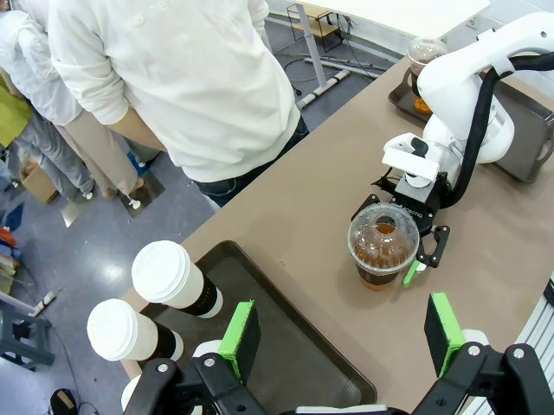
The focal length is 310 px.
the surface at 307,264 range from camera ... 54.1 centimeters
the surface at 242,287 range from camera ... 54.8 centimeters
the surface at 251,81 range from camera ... 60.1 centimeters
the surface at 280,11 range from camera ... 281.2 centimeters
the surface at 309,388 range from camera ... 43.4 centimeters
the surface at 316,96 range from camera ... 213.7 centimeters
